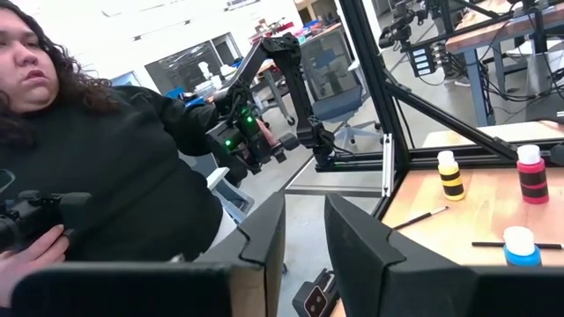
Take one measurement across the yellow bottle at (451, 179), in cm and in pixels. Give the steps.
Physical size ≈ 10.4 cm
Edge pixels: (444, 150), (457, 200)
Size in pixels = √((457 - 444)² + (200 - 150)²) = 52 px
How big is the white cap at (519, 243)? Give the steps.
Physical size ≈ 3.3 cm
Edge pixels: (519, 226), (519, 254)
Size in pixels = 254 - 226 = 28 px
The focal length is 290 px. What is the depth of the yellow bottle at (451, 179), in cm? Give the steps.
Depth = focal length · physical size / size in pixels = 290 · 10.4 / 52 = 58.0 cm
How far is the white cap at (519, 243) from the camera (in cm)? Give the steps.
Depth = focal length · physical size / size in pixels = 290 · 3.3 / 28 = 34.2 cm
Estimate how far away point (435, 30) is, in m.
1.913
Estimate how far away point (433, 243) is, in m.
0.498
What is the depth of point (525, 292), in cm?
3.5
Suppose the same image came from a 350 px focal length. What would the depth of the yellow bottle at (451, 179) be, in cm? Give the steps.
Depth = focal length · physical size / size in pixels = 350 · 10.4 / 52 = 70.0 cm
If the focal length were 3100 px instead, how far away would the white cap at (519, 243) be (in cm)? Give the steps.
Depth = focal length · physical size / size in pixels = 3100 · 3.3 / 28 = 365.4 cm
